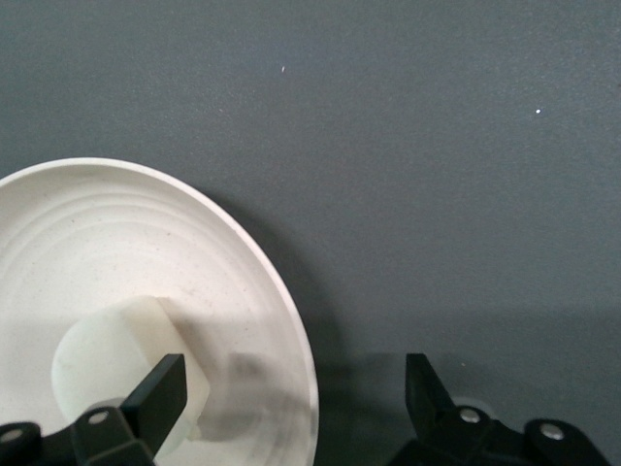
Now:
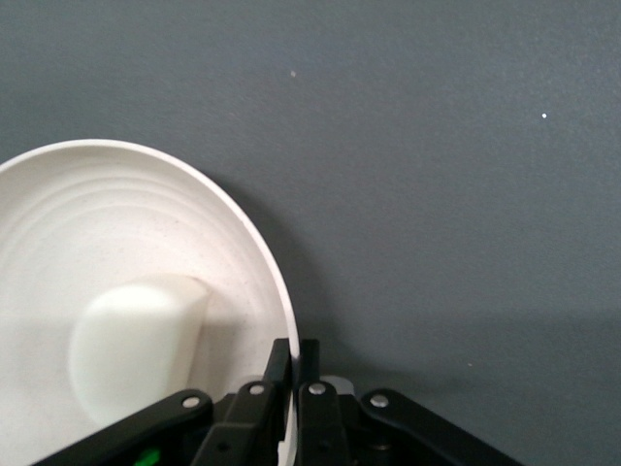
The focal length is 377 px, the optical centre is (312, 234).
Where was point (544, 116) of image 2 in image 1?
[538, 111]
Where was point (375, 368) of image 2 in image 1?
[367, 368]
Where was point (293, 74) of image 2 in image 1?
[283, 69]
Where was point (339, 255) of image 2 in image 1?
[330, 254]
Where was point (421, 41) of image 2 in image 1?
[413, 35]
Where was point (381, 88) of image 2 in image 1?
[373, 84]
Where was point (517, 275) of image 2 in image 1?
[511, 273]
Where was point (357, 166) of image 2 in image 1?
[348, 163]
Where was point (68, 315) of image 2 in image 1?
[55, 315]
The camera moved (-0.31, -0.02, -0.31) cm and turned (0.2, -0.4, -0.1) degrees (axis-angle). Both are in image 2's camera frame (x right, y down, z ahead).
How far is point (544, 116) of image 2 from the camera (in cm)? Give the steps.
Match in image 1: (538, 111)
Lens distortion: small
Without the rotation = (538, 111) rotated by (-0.2, 0.4, 0.1) degrees = (542, 112)
Shift in y = 112 − 116 = -4 px, too small to triangulate
Depth ≈ 15.8 cm
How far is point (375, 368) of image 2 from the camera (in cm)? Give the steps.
Match in image 1: (367, 368)
Lens distortion: small
Without the rotation = (367, 368) rotated by (-0.2, 0.4, 0.1) degrees = (370, 370)
Shift in x = 370 − 375 = -5 px, too small to triangulate
Depth ≈ 17.3 cm
